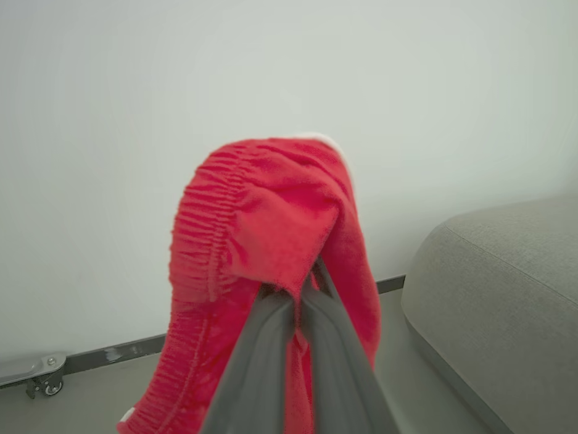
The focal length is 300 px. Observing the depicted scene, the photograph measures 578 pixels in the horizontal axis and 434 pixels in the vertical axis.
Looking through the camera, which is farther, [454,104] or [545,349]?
[454,104]

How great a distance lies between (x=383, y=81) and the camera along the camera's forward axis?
24.87 inches

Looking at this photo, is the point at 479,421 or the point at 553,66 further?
the point at 553,66

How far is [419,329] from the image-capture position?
596 mm

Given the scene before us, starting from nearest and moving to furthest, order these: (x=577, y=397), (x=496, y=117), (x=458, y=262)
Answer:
(x=577, y=397), (x=458, y=262), (x=496, y=117)

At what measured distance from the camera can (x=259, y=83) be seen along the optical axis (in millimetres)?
565

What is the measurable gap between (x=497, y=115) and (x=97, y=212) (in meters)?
0.952

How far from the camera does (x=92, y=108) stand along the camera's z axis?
501mm

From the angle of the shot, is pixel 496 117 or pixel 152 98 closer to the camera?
pixel 152 98

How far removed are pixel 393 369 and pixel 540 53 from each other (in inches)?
33.71

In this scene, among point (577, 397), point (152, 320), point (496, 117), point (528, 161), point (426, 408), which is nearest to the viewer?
point (577, 397)

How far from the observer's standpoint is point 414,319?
23.93 inches

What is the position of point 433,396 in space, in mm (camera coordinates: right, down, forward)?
(300, 374, 582)

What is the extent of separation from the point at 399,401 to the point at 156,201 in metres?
0.624

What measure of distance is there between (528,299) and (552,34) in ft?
2.357

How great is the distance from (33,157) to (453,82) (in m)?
0.849

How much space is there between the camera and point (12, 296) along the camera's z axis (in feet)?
1.817

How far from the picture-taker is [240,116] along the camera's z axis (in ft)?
1.892

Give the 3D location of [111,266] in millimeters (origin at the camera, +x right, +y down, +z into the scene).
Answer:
(-354, 99, 600)

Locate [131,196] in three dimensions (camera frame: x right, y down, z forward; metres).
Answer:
(-0.293, -0.037, 0.567)

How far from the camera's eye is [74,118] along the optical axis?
0.497 metres

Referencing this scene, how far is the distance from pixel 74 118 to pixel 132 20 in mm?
182

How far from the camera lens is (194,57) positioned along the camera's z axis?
52.0 cm
